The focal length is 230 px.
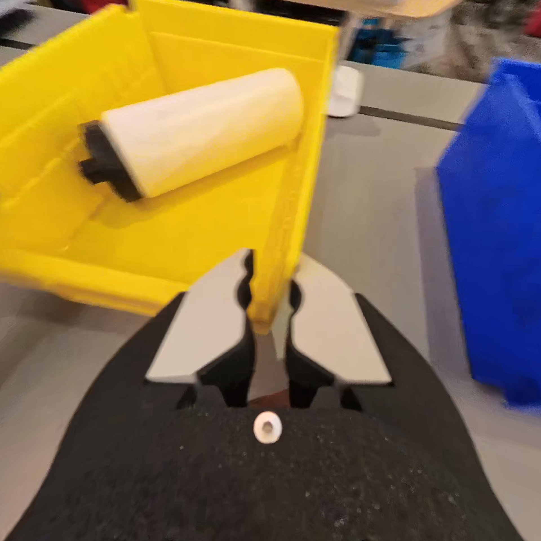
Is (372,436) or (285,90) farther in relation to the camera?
(285,90)

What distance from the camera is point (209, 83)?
0.277m

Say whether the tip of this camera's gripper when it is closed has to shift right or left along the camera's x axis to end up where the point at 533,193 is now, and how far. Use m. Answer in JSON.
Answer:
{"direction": "right", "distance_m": 0.177}

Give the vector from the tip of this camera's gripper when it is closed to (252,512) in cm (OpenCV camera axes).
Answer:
(-0.3, 5.1, -10.4)

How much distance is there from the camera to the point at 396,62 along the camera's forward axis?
58.50 inches

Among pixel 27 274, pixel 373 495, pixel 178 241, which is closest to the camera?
pixel 373 495

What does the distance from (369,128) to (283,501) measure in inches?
15.98

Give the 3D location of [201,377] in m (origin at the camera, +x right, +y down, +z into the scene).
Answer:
(-0.019, 0.030, 0.063)

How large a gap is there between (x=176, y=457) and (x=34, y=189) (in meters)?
0.230

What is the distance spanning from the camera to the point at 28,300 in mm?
181

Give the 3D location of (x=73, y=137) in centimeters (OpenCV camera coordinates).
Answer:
(-16.9, -11.4, 19.4)

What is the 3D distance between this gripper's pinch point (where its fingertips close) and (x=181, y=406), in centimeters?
9.8

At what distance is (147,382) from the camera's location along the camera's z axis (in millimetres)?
61

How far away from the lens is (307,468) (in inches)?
1.71

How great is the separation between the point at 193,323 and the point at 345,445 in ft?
0.182

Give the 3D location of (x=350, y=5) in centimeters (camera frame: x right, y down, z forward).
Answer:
(8.2, -27.3, 23.4)

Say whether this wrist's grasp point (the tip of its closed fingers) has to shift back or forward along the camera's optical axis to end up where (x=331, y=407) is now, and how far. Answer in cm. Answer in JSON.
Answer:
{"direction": "back", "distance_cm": 8.7}

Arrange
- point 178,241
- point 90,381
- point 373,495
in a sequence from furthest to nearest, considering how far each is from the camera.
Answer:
point 178,241
point 90,381
point 373,495

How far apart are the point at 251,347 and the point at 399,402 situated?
0.154 feet

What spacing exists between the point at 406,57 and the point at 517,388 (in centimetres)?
238.7

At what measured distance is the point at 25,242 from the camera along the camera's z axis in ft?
0.570

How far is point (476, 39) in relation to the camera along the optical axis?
2407 mm

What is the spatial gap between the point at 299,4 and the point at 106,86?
1512mm

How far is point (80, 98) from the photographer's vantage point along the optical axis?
196 millimetres

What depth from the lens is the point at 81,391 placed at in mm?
154

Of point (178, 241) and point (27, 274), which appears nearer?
point (27, 274)

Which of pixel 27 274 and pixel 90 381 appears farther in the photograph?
pixel 90 381
